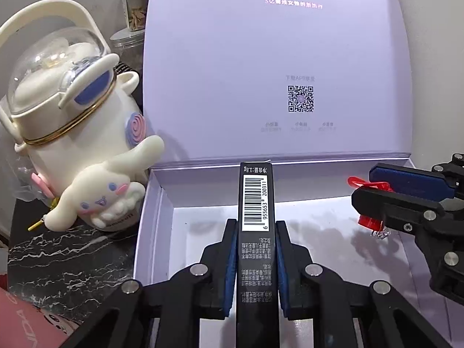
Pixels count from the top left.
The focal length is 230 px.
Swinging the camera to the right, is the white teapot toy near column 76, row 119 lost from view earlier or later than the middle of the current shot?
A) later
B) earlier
B) earlier
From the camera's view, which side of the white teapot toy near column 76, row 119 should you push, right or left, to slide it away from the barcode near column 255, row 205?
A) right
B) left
A) right
